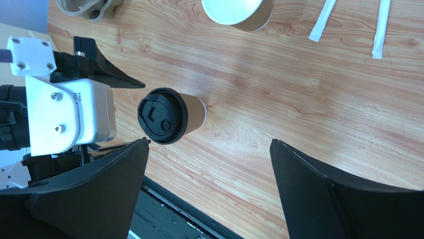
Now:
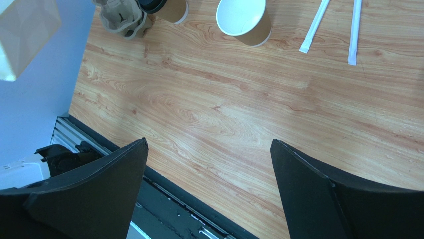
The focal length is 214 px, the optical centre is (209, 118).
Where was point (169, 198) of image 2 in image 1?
[162, 204]
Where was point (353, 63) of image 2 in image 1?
[379, 56]
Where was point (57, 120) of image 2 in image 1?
hidden
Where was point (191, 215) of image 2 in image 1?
[187, 222]
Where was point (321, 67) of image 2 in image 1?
[336, 61]
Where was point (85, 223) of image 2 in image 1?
on the gripper
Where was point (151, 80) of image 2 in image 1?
[129, 72]
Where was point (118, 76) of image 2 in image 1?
hidden
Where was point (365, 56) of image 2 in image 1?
[395, 47]
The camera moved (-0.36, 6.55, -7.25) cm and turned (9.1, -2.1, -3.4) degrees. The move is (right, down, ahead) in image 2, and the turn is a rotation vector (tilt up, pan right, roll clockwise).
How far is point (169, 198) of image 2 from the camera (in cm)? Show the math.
In image 1: (162, 204)
Lens distortion: small
Without the rotation = (162, 204) rotated by (-9.1, 2.1, 3.4) degrees = (160, 243)
Shift in y = 243 - 198 = 45 px
Pixels from centre = 243 - 118 = 125 px
Depth = (focal length · move down - pixels from centre · move ahead) / shift = (214 · 6.55 - 125 · (-7.25)) / 45 = (1401.7 - (-906.25)) / 45 = 2307.95 / 45 = 51.3 cm
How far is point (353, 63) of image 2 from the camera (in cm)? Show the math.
In image 1: (379, 56)
Lens distortion: small
Without the rotation = (379, 56) rotated by (-9.1, 2.1, 3.4) degrees = (389, 100)
Shift in y = 100 - 63 = 37 px
Pixels from centre = 100 - 118 = -18 px
Depth = (focal length · move down - pixels from centre · move ahead) / shift = (214 · 6.55 - (-18) · (-7.25)) / 37 = (1401.7 - 130.5) / 37 = 1271.2 / 37 = 34.4 cm
